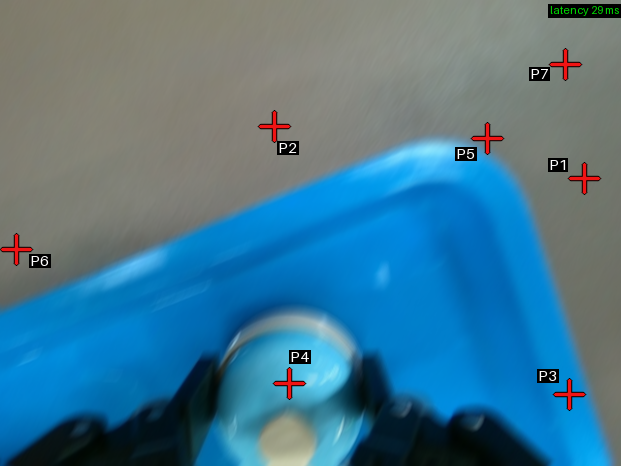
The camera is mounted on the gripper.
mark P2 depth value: 16.1 centimetres.
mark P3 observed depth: 14.3 centimetres.
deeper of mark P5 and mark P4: Mark P5.
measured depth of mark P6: 16.6 centimetres.
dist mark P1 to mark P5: 4.8 centimetres.
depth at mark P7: 15.9 centimetres.
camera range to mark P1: 16.6 centimetres.
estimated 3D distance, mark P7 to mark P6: 25.3 centimetres.
